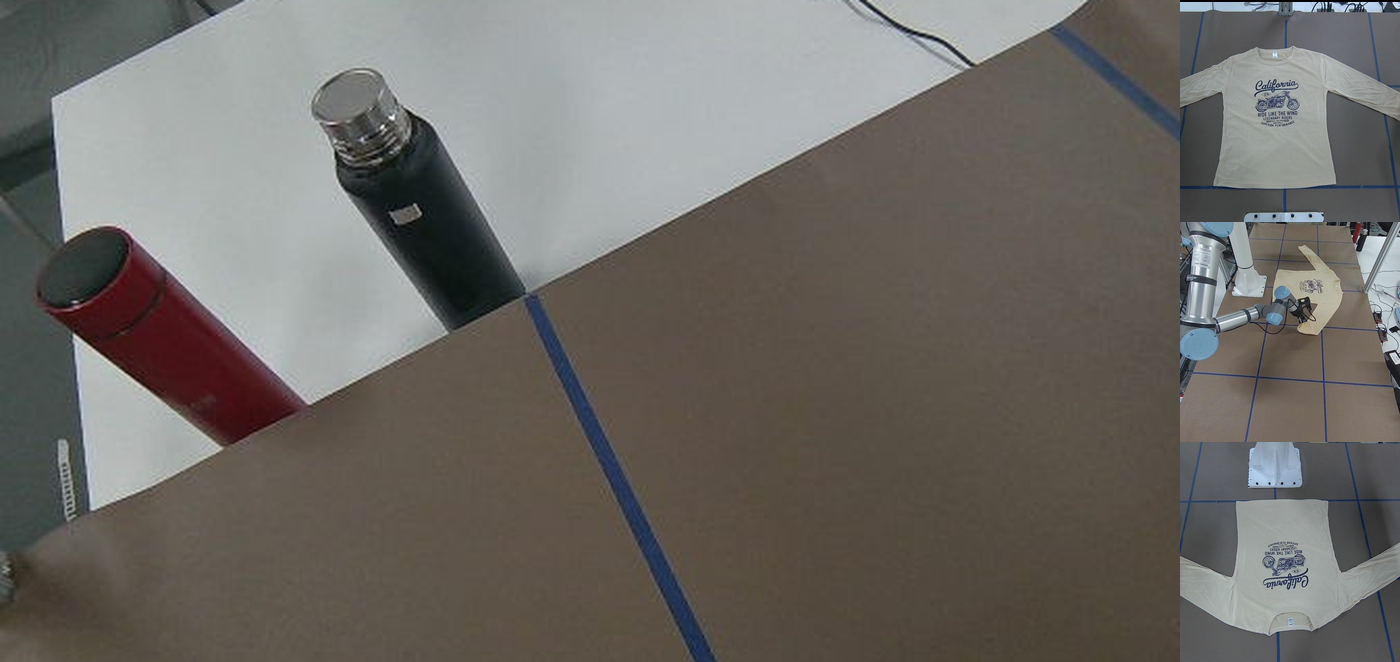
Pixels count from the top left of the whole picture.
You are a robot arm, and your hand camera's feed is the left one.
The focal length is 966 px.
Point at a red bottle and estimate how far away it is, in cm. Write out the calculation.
Location: (156, 352)
Opposite edges: (132, 379), (202, 305)
Size in the image = sqrt((202 - 132)^2 + (379 - 305)^2) = 102 px
Actual size ≈ 6.2 cm
Distance from the camera = focal length * actual size / size in the image = 966 * 6.2 / 102 = 58.7 cm
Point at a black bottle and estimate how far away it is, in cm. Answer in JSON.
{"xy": [416, 208], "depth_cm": 62.0}
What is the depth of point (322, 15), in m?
1.043
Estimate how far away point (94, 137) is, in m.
1.025
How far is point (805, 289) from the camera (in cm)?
59.2
